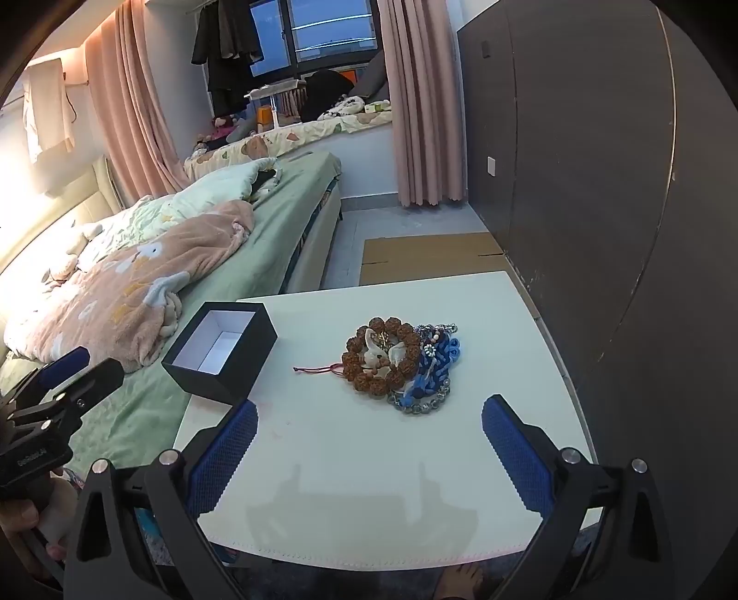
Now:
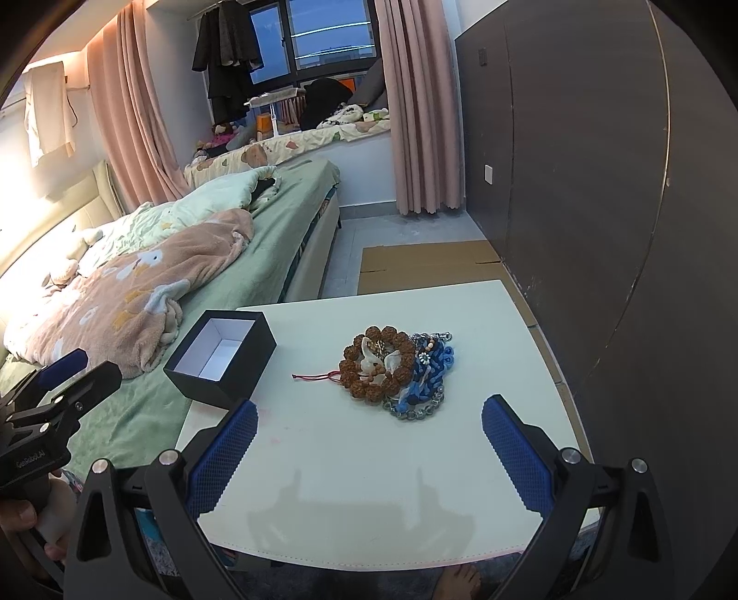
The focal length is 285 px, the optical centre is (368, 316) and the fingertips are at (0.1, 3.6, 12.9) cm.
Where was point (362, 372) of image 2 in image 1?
[366, 364]
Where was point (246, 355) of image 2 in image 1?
[246, 348]
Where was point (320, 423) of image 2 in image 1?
[322, 418]
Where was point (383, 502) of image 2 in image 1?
[385, 497]
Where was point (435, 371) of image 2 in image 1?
[441, 364]
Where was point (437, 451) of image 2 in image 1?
[442, 446]
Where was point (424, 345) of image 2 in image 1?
[429, 337]
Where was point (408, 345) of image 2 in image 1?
[413, 336]
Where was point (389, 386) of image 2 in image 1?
[394, 379]
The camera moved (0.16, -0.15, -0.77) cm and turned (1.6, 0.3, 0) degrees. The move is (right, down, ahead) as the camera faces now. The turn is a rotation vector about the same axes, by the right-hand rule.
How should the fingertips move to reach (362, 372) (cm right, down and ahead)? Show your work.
Same point in image 1: (366, 364)
Lens distortion: small
Corrected for the turn = (366, 364) rotated by (-1.6, -0.3, 0) degrees = (364, 372)
Parallax in x = 364 - 362 = 2 px, too small to triangulate
Depth by eye: about 31.0 cm
Right of the camera = (x - centre x) * depth / focal length = (362 - 368) * 31.0 / 285 = -0.7 cm
Down from the camera = (y - centre y) * depth / focal length = (372 - 316) * 31.0 / 285 = 6.1 cm
Offset = (right, down, depth) - fingertips = (-0.7, 6.1, 31.0) - (0.1, 3.6, 12.9) = (-0.8, 2.5, 18.1) cm
Between the fingers? no
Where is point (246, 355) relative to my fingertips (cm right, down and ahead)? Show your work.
Same point in image 1: (246, 348)
Lens distortion: small
Corrected for the turn = (246, 348) rotated by (-1.6, -0.3, 0) degrees = (244, 356)
Parallax in x = 244 - 246 = -2 px, too small to triangulate
Depth by eye: about 31.2 cm
Right of the camera: about -14.4 cm
Down from the camera: about 4.6 cm
Offset = (right, down, depth) - fingertips = (-14.4, 4.6, 31.2) - (0.1, 3.6, 12.9) = (-14.5, 1.0, 18.3) cm
Between the fingers? no
